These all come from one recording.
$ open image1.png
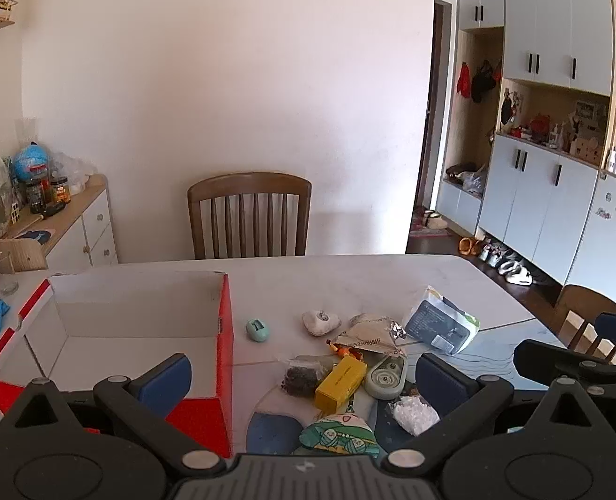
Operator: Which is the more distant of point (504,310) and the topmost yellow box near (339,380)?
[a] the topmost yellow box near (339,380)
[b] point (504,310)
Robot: [b]
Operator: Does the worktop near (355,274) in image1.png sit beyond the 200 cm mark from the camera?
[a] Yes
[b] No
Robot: [b]
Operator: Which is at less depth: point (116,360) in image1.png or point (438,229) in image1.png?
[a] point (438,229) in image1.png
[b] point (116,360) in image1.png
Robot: [b]
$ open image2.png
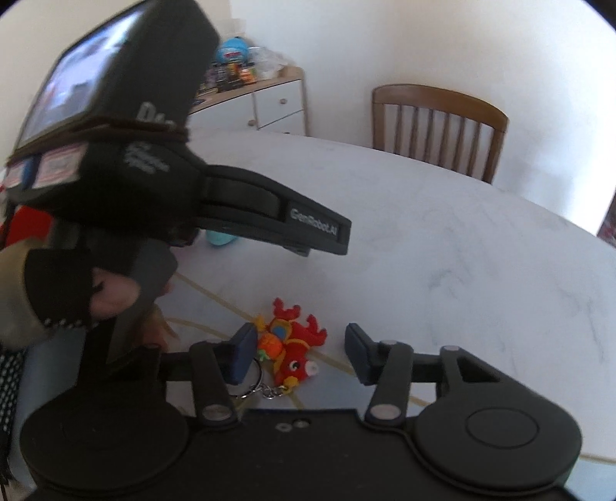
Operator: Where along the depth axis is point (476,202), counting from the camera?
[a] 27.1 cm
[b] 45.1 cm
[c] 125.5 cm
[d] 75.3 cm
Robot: [a]
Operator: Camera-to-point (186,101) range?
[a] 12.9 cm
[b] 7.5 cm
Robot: [b]
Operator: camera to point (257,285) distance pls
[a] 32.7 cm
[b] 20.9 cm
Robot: [b]
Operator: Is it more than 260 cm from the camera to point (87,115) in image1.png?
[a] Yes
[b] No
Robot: [b]
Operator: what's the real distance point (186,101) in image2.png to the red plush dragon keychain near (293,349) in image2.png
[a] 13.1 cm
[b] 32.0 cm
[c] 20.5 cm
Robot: [a]
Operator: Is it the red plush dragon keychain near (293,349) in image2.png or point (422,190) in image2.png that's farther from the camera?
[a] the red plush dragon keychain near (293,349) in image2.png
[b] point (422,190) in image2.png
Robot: [b]
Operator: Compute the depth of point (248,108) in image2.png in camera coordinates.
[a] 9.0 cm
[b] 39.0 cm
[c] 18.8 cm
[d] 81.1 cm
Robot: [d]
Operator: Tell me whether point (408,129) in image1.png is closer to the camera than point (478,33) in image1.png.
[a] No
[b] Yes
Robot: [b]
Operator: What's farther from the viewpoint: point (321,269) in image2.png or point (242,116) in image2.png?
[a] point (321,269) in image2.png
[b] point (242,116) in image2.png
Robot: [b]
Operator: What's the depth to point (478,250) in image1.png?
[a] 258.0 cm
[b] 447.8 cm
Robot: [a]
